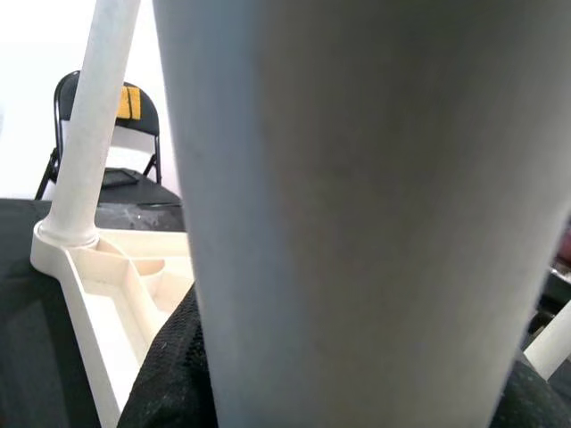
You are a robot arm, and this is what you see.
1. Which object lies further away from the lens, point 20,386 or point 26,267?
Point 26,267
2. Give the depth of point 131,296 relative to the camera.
Around 32.1 centimeters
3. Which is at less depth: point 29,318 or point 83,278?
Point 29,318
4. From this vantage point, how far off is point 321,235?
Around 4.6 centimeters
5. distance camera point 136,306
Around 31.3 centimeters
